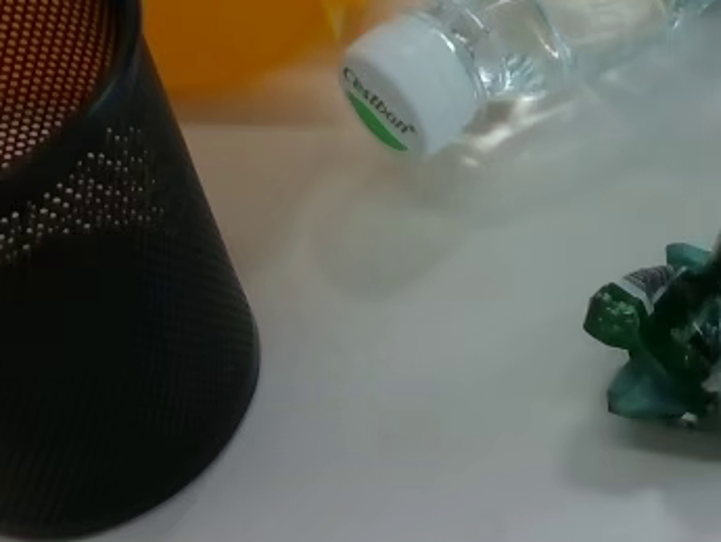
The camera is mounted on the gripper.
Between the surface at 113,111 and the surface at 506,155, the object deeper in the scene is the surface at 506,155.
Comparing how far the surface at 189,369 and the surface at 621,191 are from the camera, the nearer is the surface at 189,369.
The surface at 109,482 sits 26.2 centimetres from the camera.
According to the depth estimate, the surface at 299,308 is 29.8 centimetres from the camera.
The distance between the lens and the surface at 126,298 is 23.4 centimetres.
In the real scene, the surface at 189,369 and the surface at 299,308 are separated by 4.6 centimetres, point to point.
